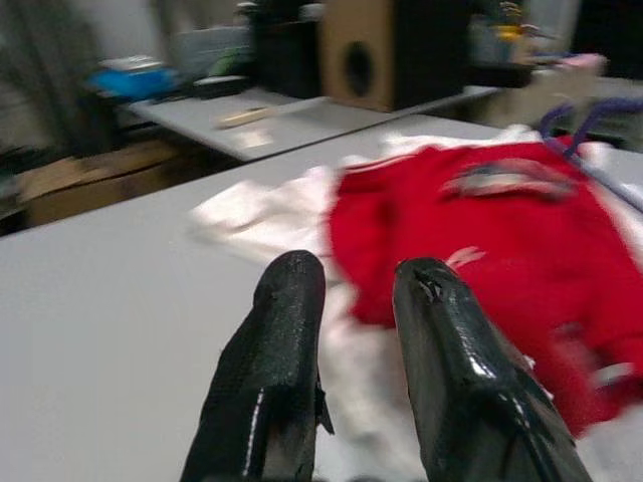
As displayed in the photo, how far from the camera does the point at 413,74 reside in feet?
2.76

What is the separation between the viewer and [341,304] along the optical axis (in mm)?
310

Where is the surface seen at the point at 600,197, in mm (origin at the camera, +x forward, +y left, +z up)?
(323, -217, 36)

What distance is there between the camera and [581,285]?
0.730 feet

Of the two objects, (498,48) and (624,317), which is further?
(498,48)

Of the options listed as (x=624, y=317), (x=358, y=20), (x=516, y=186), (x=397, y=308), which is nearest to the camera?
(x=397, y=308)

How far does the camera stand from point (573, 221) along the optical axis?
0.27 m

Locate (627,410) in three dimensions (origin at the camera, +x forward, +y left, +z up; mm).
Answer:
(197, -144, -80)

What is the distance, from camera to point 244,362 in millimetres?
64

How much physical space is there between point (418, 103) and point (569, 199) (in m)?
0.65

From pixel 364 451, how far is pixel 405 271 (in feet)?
0.54

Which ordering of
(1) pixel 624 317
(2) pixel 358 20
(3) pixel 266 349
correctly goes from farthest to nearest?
(2) pixel 358 20, (1) pixel 624 317, (3) pixel 266 349

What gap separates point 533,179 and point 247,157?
0.48 metres

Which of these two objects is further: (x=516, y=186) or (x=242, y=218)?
(x=242, y=218)

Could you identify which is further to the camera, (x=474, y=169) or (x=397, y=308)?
(x=474, y=169)

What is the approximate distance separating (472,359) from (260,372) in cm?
3.2

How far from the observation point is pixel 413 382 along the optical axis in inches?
3.43

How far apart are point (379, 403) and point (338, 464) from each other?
38mm

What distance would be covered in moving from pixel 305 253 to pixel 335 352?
0.618 ft

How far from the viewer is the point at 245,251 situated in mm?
412

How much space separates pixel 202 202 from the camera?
1.740 ft

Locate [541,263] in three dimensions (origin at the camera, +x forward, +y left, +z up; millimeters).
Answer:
(236, -124, -12)

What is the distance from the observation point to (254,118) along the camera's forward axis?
34.59 inches
